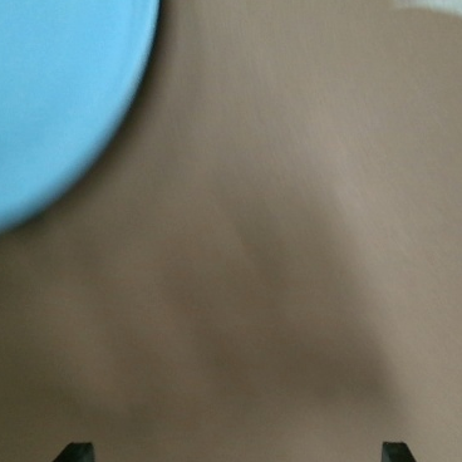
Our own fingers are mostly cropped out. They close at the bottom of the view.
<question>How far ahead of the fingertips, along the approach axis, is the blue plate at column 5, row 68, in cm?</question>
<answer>Approx. 4 centimetres.</answer>
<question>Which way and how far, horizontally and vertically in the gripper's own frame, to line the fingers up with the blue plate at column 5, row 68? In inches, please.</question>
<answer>Left 4 inches; up 5 inches.</answer>
